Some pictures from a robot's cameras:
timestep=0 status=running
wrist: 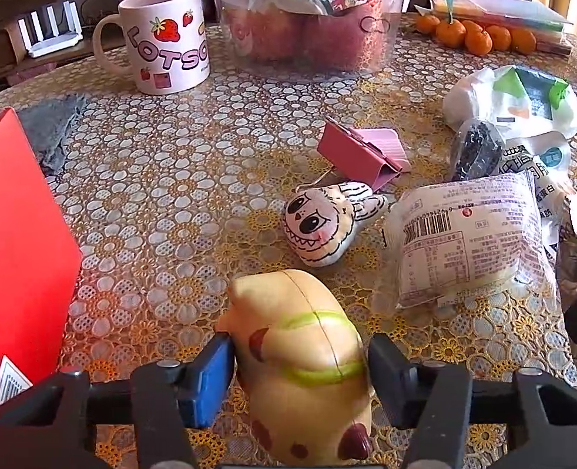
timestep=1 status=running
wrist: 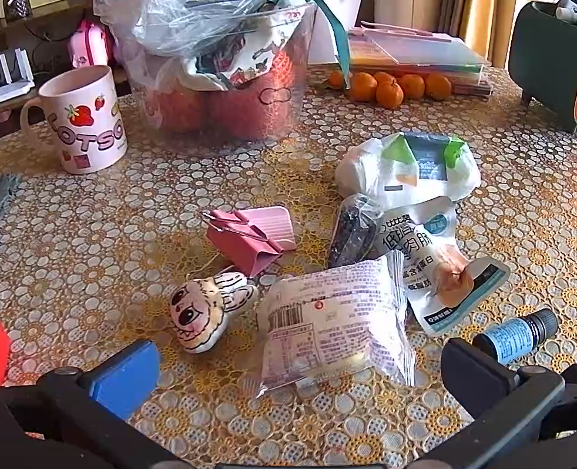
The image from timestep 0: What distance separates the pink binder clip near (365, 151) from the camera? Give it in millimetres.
263

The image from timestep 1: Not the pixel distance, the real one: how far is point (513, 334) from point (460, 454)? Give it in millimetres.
200

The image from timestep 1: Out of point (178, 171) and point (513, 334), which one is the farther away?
point (178, 171)

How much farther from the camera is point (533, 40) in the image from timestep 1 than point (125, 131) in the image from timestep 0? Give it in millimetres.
106

